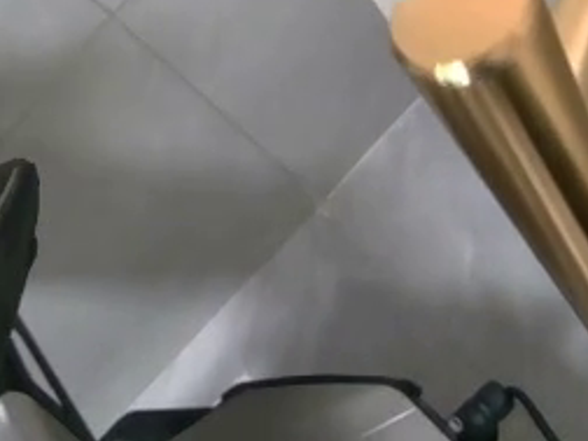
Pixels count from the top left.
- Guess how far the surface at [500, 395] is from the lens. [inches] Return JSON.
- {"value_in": 29.1}
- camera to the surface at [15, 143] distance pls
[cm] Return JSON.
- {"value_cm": 76.2}
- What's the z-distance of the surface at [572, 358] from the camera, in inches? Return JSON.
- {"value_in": 29.7}
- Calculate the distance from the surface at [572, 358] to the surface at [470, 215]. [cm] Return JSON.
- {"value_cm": 19.0}
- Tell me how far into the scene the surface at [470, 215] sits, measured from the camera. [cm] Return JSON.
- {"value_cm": 86.3}
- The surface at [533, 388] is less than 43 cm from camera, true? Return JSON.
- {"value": false}
